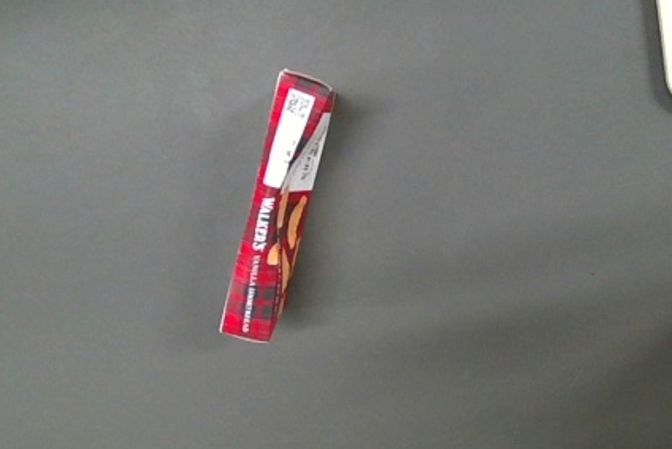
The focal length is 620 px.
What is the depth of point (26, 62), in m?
0.546
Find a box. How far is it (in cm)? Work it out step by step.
Position in the image: (276, 207)
Edges: (247, 340), (309, 78)
Size in pixels = √((309 − 247)² + (340 − 78)²) = 269 px
Physical size ≈ 21.6 cm
Depth = focal length × physical size ÷ size in pixels = 620 × 21.6 ÷ 269 = 49.8 cm
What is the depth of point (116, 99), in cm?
55.3
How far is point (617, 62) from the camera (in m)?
0.534
